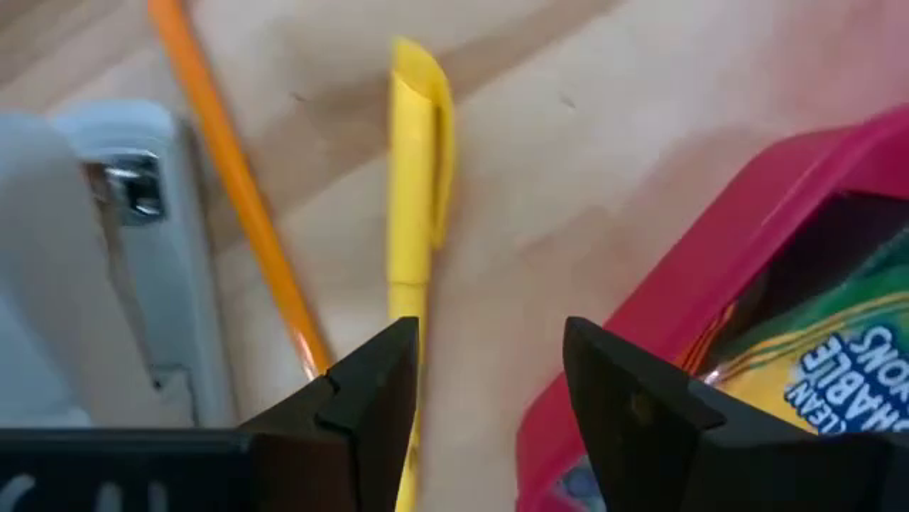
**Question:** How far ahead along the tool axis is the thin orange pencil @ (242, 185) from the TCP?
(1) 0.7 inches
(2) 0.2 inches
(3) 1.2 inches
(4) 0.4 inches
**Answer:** 3

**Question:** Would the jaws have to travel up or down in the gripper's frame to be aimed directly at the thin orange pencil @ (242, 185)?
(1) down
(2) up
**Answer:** 2

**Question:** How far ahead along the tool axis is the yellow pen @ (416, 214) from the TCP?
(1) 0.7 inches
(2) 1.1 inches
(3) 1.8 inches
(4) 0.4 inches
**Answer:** 2

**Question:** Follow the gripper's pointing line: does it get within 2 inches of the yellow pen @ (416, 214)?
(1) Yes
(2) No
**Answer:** 1

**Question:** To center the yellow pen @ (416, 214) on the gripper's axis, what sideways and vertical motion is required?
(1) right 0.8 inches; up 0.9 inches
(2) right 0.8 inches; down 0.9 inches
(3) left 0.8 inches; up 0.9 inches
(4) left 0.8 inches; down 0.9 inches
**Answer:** 3

